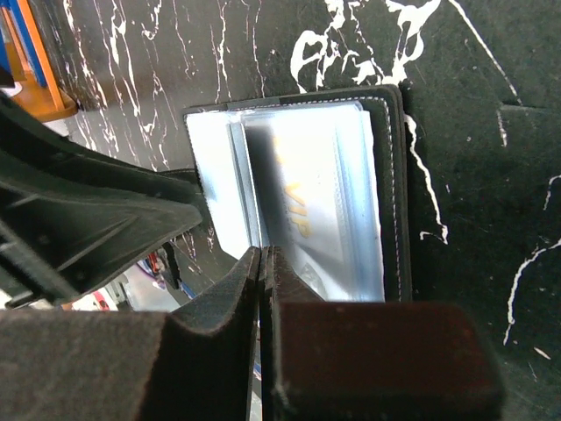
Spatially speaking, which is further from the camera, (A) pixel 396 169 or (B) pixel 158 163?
(B) pixel 158 163

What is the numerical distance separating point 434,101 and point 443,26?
0.76 inches

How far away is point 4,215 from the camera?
158 millimetres

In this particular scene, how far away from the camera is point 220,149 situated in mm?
190

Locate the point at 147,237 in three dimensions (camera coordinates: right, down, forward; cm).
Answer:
(-7.9, 1.4, 20.4)

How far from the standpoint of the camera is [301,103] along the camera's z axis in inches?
5.27

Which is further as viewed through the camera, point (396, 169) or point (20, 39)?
point (20, 39)

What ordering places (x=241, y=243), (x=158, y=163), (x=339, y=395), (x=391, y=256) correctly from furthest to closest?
(x=158, y=163) → (x=241, y=243) → (x=391, y=256) → (x=339, y=395)

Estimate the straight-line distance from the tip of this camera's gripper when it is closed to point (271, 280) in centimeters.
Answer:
4.6

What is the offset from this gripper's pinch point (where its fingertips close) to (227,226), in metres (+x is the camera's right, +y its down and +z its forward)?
(-0.026, -0.008, 0.073)

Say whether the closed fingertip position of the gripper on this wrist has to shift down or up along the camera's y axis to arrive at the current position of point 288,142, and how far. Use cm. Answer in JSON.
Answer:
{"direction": "up", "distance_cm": 4.6}

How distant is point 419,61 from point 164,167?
23.9 centimetres

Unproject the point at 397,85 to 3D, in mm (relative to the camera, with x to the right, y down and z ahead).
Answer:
(36, -40, 107)

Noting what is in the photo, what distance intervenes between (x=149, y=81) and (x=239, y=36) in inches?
4.76

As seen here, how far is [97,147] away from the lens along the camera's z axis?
462mm

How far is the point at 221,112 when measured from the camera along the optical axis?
7.22 inches

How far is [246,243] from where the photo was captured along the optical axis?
0.209 meters

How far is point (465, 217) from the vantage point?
107 mm

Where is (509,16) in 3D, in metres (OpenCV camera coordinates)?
(0.053, -0.046, 0.079)

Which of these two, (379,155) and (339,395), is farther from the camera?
(379,155)

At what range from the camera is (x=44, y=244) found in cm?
17.5

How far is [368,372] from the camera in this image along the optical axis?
1.18 inches

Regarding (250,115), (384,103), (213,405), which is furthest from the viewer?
(250,115)

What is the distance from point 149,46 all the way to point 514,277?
237 millimetres

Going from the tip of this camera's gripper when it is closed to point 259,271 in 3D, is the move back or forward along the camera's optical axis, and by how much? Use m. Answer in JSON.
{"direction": "back", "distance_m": 0.019}

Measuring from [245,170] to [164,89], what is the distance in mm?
103

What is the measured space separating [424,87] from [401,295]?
75 millimetres
